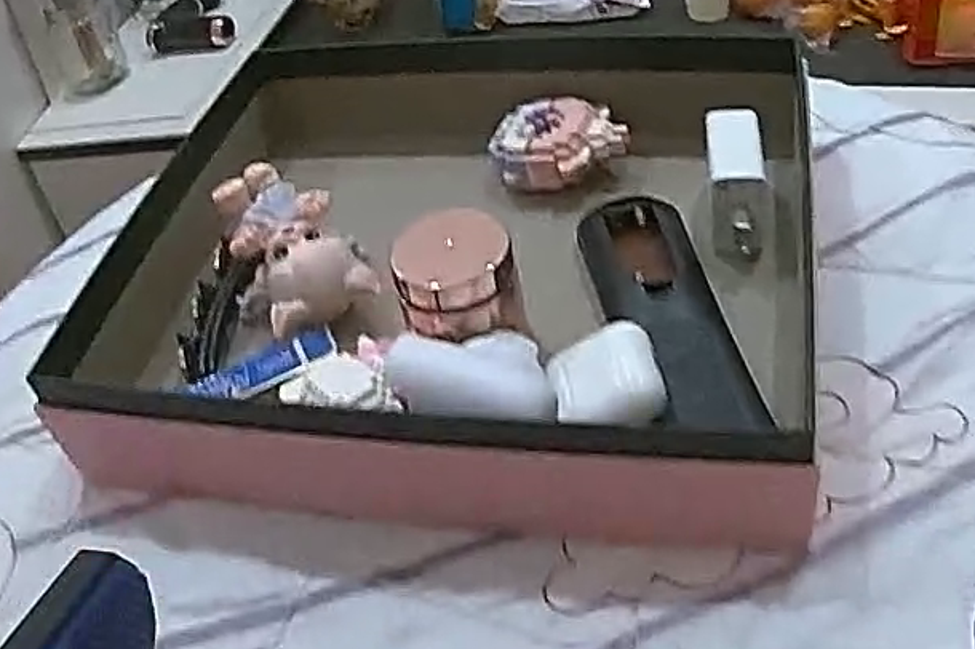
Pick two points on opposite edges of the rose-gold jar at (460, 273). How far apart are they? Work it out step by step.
Real span ≈ 4.3 cm
Edges: (396, 286), (513, 263)
Span in pixels = √((513 - 396)² + (286 - 263)²) = 119 px
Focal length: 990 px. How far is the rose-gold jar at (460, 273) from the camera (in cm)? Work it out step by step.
Depth = focal length · real span / span in pixels = 990 · 4.3 / 119 = 35.8 cm
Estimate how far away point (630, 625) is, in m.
0.30
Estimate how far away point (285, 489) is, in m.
0.34
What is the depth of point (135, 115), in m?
1.15
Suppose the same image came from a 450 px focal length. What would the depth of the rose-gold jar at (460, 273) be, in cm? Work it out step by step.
Depth = focal length · real span / span in pixels = 450 · 4.3 / 119 = 16.3 cm
